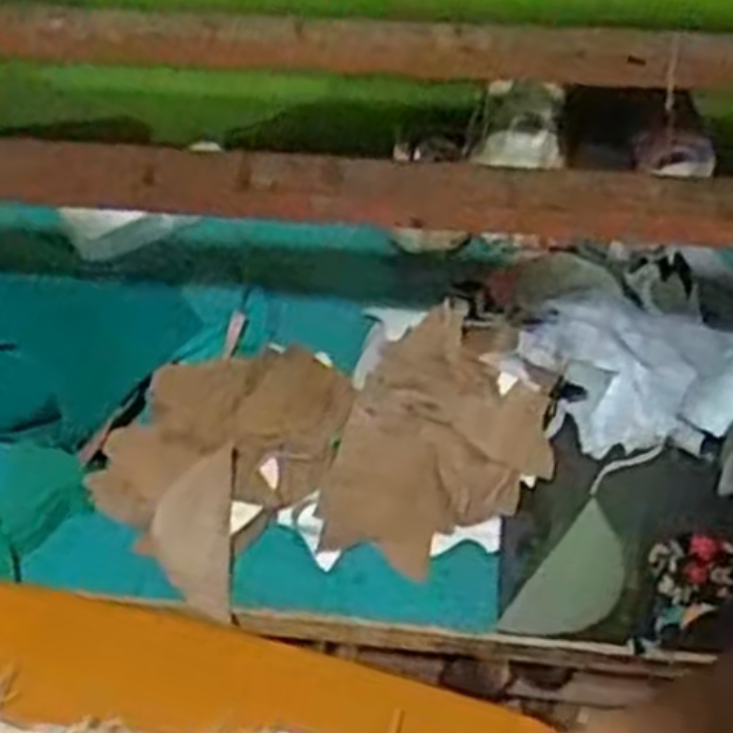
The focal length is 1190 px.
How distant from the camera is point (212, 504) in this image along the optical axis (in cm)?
79.5

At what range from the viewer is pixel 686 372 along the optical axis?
828 millimetres

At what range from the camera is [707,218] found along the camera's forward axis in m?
0.638

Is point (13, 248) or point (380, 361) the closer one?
point (380, 361)

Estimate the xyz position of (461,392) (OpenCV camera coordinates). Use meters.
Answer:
(0.067, 0.018, 0.832)

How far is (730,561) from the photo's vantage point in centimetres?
76.6

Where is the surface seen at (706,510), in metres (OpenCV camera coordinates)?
(0.224, 0.095, 0.786)

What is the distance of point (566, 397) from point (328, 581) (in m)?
0.213

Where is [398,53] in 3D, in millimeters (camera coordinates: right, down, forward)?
(21, -205, 772)

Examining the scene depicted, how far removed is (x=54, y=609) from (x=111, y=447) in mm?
193

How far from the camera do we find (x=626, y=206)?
0.648m

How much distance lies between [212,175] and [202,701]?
0.960ft

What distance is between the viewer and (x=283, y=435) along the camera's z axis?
2.751 feet

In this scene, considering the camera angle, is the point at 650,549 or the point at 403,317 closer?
the point at 650,549

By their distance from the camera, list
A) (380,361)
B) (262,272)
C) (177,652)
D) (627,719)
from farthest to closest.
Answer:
1. (262,272)
2. (380,361)
3. (177,652)
4. (627,719)

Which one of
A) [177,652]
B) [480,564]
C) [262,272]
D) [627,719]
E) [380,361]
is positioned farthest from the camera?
[262,272]

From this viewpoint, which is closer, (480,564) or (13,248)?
(480,564)

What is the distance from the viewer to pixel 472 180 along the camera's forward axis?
668mm

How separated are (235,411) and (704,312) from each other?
0.369m

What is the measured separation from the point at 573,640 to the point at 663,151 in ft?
1.196

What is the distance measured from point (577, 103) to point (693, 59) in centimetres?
18.7

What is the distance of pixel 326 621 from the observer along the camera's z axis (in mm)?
787

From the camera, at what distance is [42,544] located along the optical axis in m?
0.799
